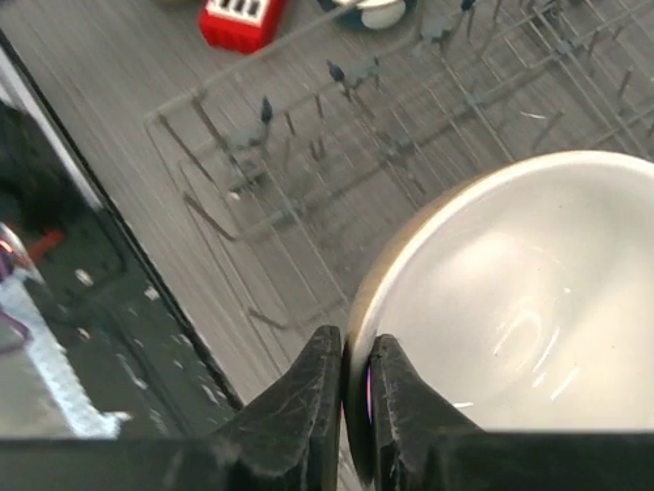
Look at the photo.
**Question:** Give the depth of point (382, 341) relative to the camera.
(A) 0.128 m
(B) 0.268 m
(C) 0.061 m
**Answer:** A

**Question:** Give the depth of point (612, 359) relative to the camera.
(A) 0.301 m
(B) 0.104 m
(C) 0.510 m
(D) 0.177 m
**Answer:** D

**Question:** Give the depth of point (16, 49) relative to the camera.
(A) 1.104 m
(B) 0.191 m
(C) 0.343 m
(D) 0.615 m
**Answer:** D

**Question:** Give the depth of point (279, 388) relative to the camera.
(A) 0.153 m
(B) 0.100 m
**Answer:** B

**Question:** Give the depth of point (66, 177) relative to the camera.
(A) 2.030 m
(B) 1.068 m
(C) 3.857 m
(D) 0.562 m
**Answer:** D

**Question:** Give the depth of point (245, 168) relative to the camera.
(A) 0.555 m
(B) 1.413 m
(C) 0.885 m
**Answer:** A

